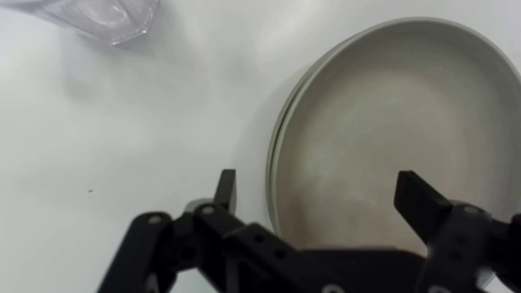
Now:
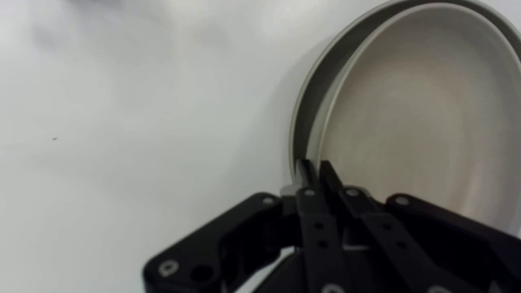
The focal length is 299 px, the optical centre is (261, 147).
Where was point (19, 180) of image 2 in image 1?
[56, 235]
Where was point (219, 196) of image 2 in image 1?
hidden
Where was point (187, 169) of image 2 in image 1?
hidden
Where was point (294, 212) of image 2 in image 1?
on the gripper
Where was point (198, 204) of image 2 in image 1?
hidden
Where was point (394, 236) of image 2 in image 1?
on the gripper
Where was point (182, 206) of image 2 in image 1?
hidden
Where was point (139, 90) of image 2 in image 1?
[173, 135]
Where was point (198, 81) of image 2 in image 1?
[231, 122]
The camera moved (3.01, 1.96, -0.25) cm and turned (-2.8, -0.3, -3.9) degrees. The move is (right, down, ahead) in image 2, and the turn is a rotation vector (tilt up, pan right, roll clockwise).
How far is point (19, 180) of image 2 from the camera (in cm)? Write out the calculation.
In image 1: (56, 235)
Lens distortion: small
With the camera's turn undone = (56, 235) rotated by (2.8, 0.3, 3.9) degrees = (56, 205)
Parallax in x = 56 - 19 = 37 px
Pixels from centre = 56 - 261 = -205 px
Depth = (focal length × move right - pixels from centre × move ahead) / parallax = (299 × 3.01 - (-205) × (-0.25)) / 37 = (899.99 - 51.25) / 37 = 848.74 / 37 = 22.9 cm
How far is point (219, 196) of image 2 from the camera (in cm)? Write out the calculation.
In image 1: hidden, so can't triangulate
Depth ≈ 26.0 cm
